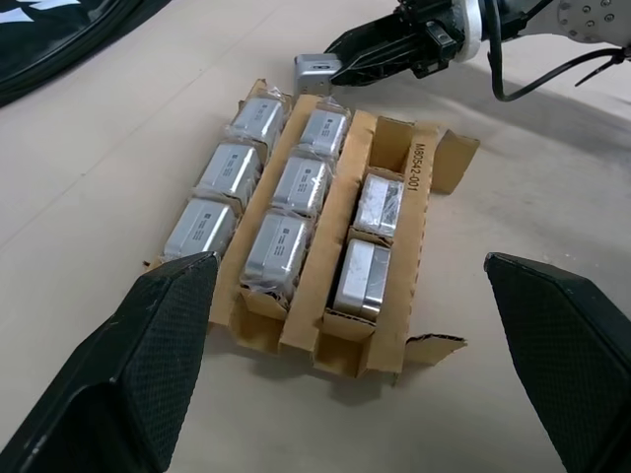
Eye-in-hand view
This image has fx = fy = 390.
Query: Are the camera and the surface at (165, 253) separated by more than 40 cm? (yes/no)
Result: no
